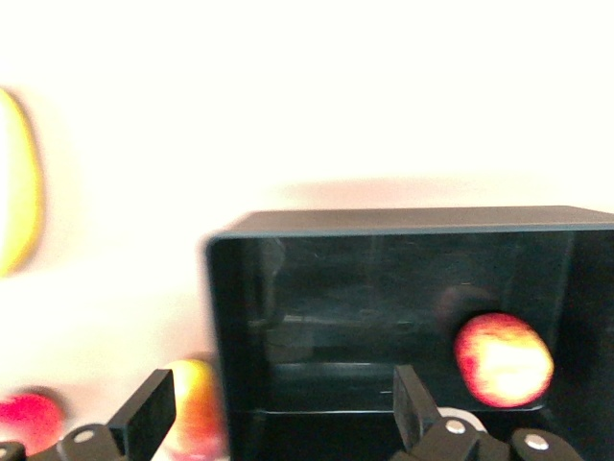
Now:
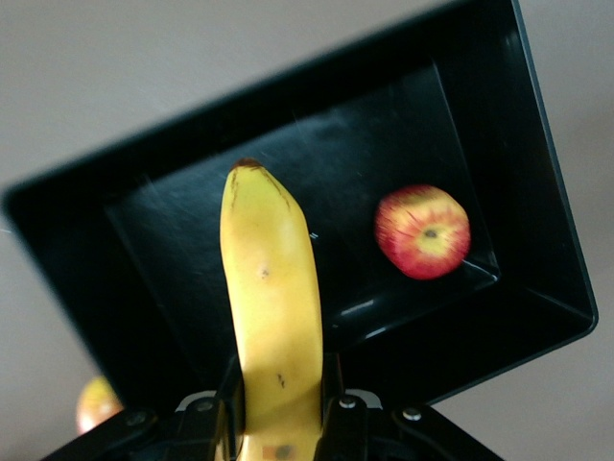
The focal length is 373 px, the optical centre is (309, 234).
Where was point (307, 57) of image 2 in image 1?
[471, 173]
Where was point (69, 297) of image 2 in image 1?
[215, 323]
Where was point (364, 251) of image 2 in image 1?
[438, 345]
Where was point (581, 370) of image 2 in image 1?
out of view
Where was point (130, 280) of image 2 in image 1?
[242, 298]
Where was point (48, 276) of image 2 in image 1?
[209, 305]
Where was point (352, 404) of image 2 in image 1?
on the gripper
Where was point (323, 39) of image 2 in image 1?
[492, 164]
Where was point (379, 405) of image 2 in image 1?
on the gripper
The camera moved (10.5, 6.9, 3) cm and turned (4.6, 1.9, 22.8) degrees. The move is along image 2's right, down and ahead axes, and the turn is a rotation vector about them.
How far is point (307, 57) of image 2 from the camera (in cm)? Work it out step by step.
Same point in image 1: (471, 173)
Lens distortion: small
With the camera's turn undone = (471, 173) rotated by (-4.6, -1.9, -22.8) degrees = (425, 149)
Parallax in x = 425 - 307 = 118 px
Pixels from centre = 425 - 309 = 116 px
Depth = (focal length · move right - pixels from centre · move ahead) / parallax = (373 · 10.5 - 116 · 3) / 118 = (3916.5 - 348) / 118 = 3568.5 / 118 = 30.2 cm
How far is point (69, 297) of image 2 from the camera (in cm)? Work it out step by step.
Same point in image 1: (215, 323)
Lens distortion: small
With the camera's turn undone = (215, 323) rotated by (-4.6, -1.9, -22.8) degrees = (249, 389)
Parallax in x = 249 - 69 = 180 px
Pixels from centre = 249 - 309 = -60 px
Depth = (focal length · move right - pixels from centre · move ahead) / parallax = (373 · 10.5 - (-60) · 3) / 180 = (3916.5 - (-180)) / 180 = 4096.5 / 180 = 22.8 cm
